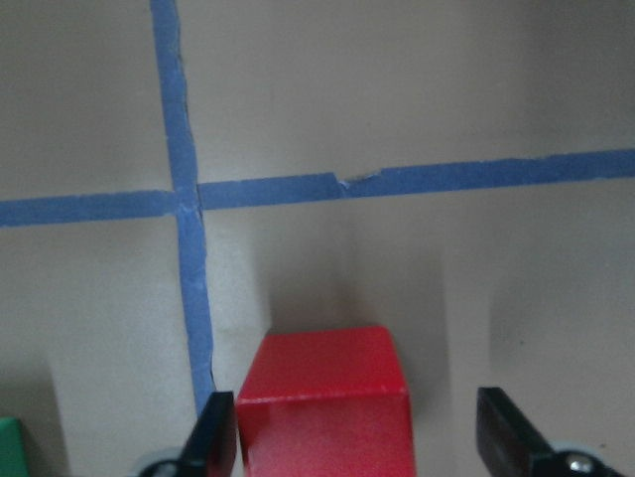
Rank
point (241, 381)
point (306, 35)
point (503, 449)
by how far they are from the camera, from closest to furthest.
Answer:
point (503, 449) < point (306, 35) < point (241, 381)

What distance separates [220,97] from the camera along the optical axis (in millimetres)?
162

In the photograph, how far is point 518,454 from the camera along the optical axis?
0.12 meters

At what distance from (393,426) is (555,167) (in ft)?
0.34

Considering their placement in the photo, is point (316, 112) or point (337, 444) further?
point (316, 112)

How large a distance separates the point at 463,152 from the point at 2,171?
167mm

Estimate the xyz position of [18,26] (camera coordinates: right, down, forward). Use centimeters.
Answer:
(-10.5, -7.4, 16.0)

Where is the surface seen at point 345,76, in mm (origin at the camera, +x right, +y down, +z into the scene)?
(9, -56, 159)

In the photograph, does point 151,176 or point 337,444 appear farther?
point 151,176

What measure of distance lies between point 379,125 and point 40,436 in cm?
18.2

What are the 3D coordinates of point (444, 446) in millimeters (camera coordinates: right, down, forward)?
(49, 82, 181)

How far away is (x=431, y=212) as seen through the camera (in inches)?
6.54

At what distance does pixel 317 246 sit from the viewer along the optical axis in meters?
0.17

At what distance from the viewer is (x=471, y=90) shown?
0.16 meters

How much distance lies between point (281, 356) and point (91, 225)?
0.281 feet

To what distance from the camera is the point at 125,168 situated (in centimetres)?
16.7

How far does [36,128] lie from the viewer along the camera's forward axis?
166 mm

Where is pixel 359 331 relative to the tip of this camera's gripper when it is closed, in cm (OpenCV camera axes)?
(0.3, -2.3, 1.1)

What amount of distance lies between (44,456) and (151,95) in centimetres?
15.1

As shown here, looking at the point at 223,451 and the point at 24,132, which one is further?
the point at 24,132

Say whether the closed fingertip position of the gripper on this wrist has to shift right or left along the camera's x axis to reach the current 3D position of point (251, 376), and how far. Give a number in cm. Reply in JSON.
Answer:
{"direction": "left", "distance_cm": 3.3}

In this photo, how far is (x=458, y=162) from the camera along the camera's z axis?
16.3cm

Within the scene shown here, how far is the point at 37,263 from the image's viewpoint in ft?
0.57

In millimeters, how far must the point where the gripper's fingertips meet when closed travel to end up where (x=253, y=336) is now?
45

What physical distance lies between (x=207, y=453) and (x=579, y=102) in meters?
0.16

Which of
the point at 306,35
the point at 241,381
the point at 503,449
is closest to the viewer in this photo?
the point at 503,449

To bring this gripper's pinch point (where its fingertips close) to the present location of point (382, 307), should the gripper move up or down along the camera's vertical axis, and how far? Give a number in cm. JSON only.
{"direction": "up", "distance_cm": 3.2}
